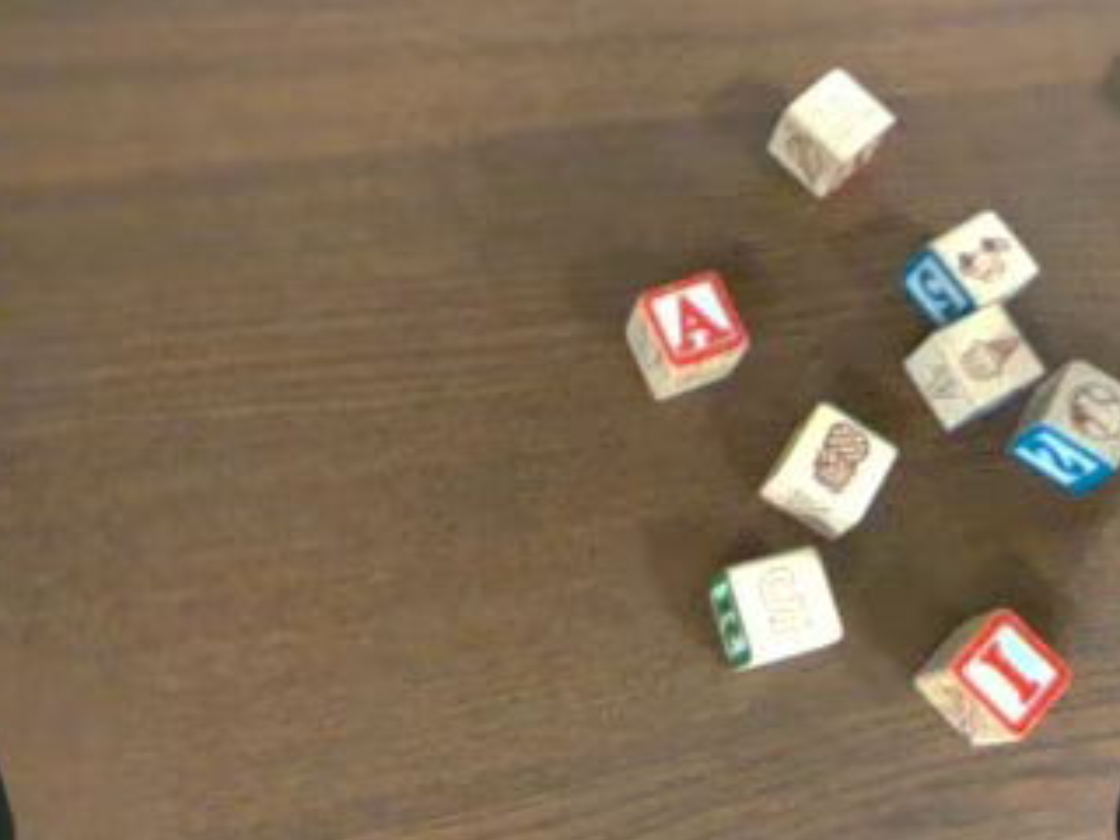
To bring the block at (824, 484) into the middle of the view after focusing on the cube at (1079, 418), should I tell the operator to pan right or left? left
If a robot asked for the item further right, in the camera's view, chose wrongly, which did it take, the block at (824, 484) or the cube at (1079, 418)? the block
